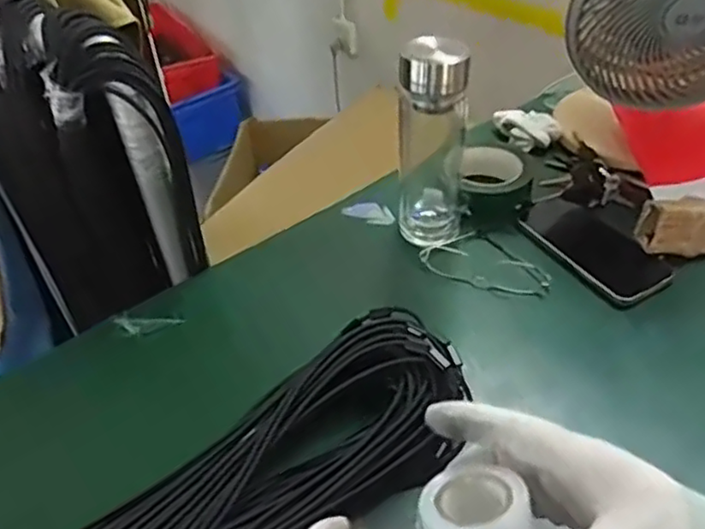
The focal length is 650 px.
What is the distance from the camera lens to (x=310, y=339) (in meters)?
0.697

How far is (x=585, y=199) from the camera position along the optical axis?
709 mm

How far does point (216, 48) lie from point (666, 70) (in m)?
1.742

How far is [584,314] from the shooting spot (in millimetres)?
593

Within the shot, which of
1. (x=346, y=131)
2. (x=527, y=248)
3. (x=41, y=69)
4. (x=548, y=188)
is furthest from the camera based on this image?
(x=346, y=131)

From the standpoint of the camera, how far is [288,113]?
2050 millimetres

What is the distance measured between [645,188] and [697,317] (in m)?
0.168

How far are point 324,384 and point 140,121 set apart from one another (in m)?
0.265

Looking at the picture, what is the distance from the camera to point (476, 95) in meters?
1.420

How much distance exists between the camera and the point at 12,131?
0.588 metres

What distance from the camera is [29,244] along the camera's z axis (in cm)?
70.3

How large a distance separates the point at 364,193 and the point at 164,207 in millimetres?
225

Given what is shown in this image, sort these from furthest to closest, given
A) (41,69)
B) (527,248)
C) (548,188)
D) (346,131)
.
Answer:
1. (346,131)
2. (548,188)
3. (527,248)
4. (41,69)

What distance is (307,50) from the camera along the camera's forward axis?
1.869 metres

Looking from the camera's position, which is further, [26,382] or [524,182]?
[524,182]

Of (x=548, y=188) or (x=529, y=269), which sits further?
(x=548, y=188)

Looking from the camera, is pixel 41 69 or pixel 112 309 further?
pixel 112 309

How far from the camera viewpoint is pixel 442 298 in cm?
64.0

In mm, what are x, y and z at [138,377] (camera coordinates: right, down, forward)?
(-216, 114, 674)

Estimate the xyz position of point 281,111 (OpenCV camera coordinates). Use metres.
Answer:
(-0.221, -0.485, 2.071)

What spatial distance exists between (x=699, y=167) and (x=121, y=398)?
656mm

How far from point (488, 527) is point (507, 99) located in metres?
1.221

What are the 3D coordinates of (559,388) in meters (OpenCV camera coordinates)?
(0.183, 0.109, 0.569)
